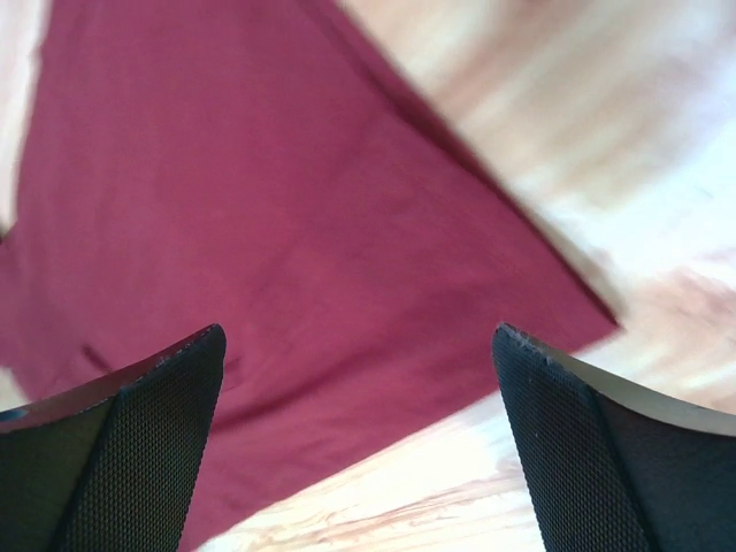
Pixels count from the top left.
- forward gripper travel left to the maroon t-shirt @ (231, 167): 137 mm
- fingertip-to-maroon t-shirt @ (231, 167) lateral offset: left 77 mm
